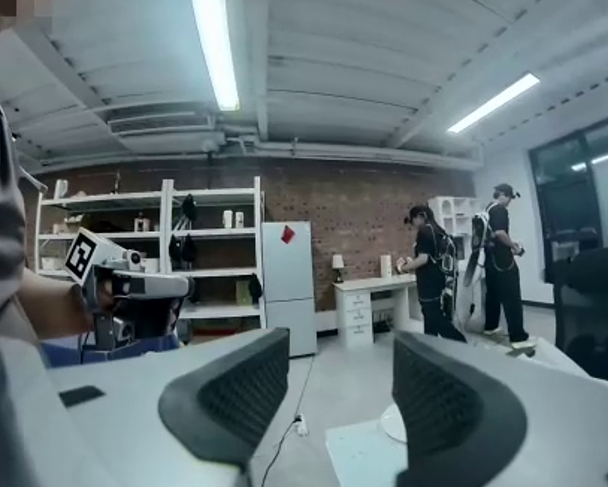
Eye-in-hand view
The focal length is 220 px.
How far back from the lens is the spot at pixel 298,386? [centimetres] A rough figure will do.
Approximately 189 cm.

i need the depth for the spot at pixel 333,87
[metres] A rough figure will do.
Looks like 2.08 m.

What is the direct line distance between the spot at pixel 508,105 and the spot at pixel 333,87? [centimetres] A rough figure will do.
I'd say 238 cm.

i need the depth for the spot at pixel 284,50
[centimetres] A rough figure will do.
I'd say 158 cm.

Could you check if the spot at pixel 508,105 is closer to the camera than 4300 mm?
Yes.

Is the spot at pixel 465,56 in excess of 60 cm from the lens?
Yes.

